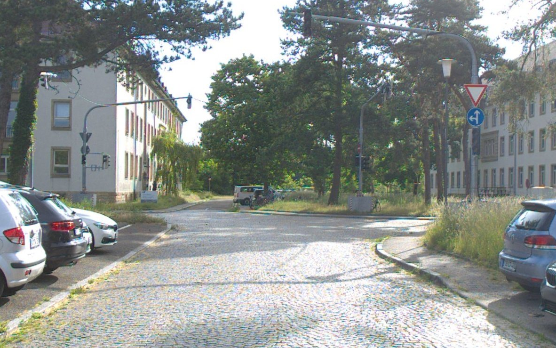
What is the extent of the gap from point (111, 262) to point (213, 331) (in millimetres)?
8946

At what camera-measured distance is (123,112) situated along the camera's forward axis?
6100cm

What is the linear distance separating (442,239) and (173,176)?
60.7 meters

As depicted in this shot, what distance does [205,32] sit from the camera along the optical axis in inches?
1197

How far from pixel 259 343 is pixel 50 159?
53.2 metres

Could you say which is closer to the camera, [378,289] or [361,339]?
[361,339]

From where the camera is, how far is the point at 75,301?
11130 millimetres

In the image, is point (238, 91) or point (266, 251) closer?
point (266, 251)

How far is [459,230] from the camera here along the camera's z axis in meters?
18.8

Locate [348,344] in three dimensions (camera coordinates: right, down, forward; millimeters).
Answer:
(728, 1671, 7809)

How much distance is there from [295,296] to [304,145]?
134ft

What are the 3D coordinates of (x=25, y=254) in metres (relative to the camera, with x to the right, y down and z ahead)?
(-3.26, 0.98, 9.76)

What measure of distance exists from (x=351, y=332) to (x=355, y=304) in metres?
1.91

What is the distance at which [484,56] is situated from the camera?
45318 mm

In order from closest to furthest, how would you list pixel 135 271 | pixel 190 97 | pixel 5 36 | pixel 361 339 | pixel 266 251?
pixel 361 339 → pixel 135 271 → pixel 266 251 → pixel 5 36 → pixel 190 97

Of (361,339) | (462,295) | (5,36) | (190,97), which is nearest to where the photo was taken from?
(361,339)

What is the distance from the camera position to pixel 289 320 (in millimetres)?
9003

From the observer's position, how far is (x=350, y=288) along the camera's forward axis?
39.6ft

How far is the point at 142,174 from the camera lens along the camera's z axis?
7340 centimetres

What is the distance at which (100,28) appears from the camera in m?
29.7

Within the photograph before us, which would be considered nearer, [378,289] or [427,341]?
[427,341]

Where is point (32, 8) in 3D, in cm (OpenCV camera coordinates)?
(-864, -555, 2674)

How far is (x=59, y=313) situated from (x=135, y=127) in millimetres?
58918
